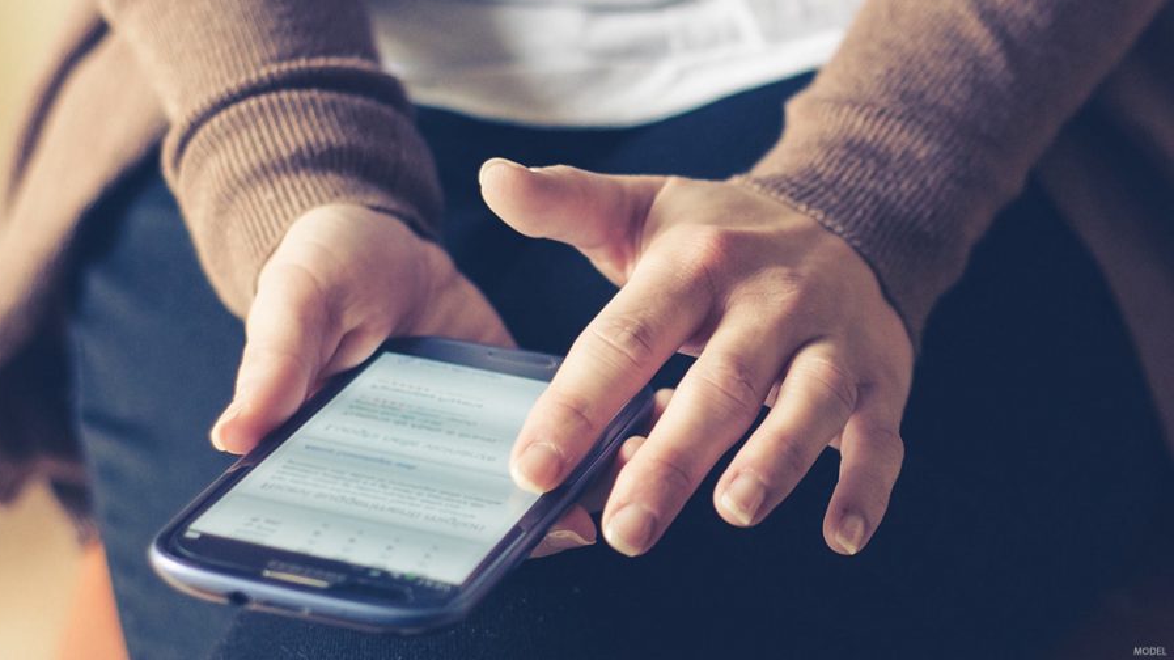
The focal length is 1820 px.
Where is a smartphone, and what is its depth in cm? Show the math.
Position in the image: (384, 495)
Edges: (170, 584), (645, 390)
Size in pixels = sqrt((645 - 170)^2 + (584 - 390)^2) = 513 px
Physical size ≈ 12.0 cm
Depth = focal length * physical size / size in pixels = 1820 * 12.0 / 513 = 42.6 cm
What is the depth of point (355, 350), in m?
0.480
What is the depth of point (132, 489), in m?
0.554
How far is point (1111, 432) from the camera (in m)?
0.493
